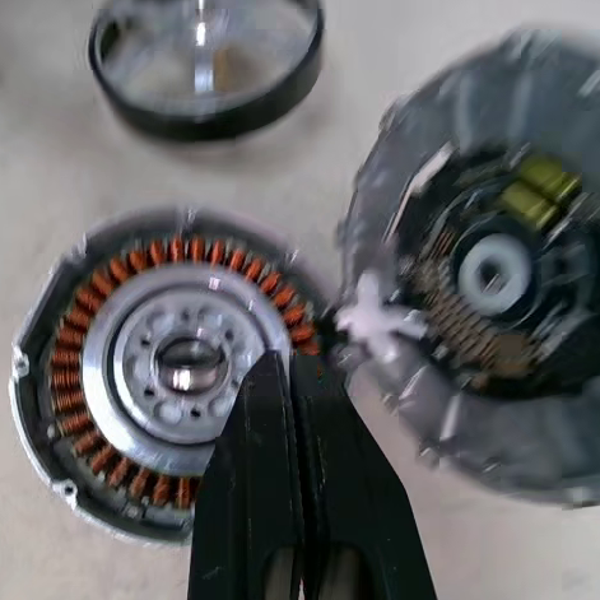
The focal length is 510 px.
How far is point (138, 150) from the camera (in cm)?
18.3
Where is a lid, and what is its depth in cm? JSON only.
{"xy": [492, 224], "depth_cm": 10.7}
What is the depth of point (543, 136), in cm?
9.3
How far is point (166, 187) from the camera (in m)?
0.180
